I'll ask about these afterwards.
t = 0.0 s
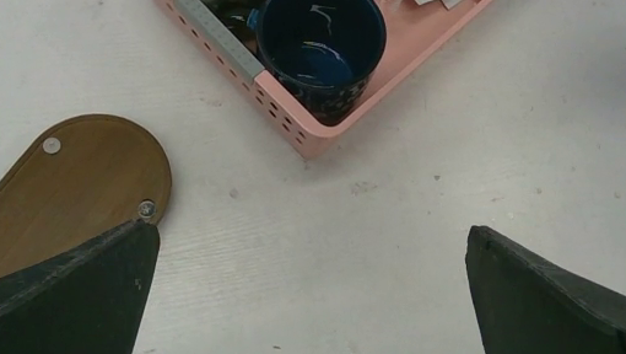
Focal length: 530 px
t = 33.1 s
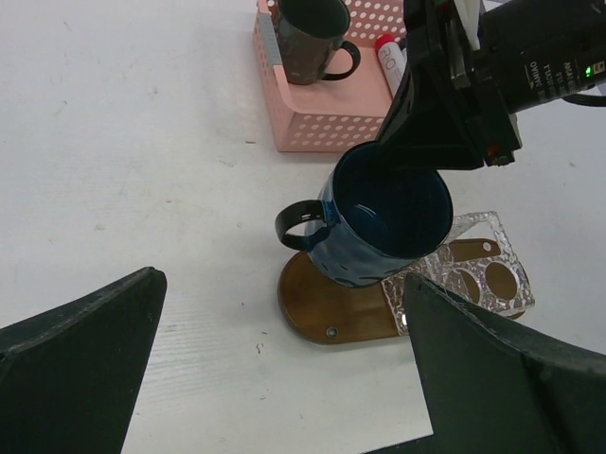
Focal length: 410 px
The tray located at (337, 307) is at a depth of 16 in.
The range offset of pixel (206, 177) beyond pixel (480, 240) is 3 in.
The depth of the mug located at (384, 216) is 13 in.
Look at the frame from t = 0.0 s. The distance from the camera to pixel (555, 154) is 18 in.
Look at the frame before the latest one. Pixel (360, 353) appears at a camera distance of 15 in.
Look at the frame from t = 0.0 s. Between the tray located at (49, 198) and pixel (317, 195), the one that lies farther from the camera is pixel (317, 195).
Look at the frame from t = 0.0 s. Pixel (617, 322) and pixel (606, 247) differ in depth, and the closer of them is pixel (617, 322).
